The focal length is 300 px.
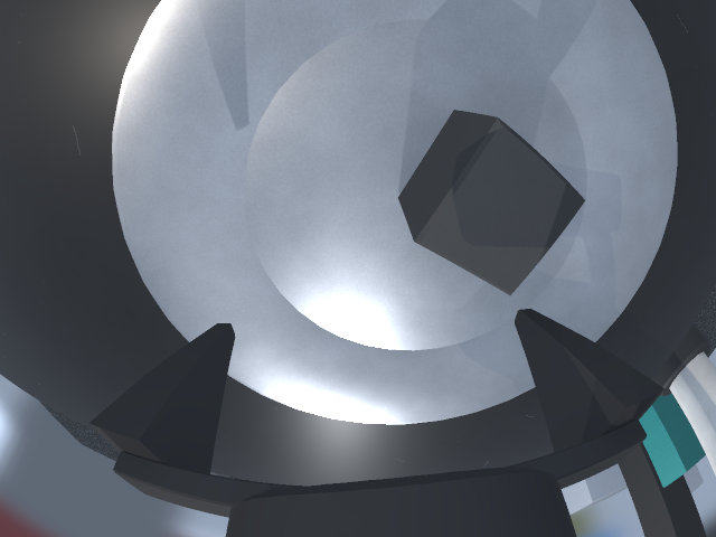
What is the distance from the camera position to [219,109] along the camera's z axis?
8.6 centimetres

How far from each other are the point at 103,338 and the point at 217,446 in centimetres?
15.6

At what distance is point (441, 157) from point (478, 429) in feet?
0.74

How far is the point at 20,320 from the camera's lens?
164 mm

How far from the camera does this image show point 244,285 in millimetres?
126

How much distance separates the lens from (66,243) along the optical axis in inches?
4.76

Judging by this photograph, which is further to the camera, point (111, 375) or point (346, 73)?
point (111, 375)

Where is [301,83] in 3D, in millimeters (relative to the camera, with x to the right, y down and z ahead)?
(-19, -62, 86)

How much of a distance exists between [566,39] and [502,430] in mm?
277

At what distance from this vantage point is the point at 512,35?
7.3 centimetres

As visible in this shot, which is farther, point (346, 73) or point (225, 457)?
point (225, 457)

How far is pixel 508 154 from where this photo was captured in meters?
0.06

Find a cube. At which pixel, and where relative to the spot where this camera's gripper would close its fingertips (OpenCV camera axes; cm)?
(487, 200), offset (2.6, -3.4, -2.0)

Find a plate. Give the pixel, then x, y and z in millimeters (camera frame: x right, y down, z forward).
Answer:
(323, 158), at (-12, -39, 101)

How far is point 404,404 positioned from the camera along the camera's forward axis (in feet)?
0.53

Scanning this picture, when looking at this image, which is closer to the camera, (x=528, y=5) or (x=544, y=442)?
(x=528, y=5)

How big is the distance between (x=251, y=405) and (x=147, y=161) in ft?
0.56

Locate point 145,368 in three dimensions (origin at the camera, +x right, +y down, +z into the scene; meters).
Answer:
(-0.158, 0.074, 0.176)

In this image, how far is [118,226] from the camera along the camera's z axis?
117 millimetres
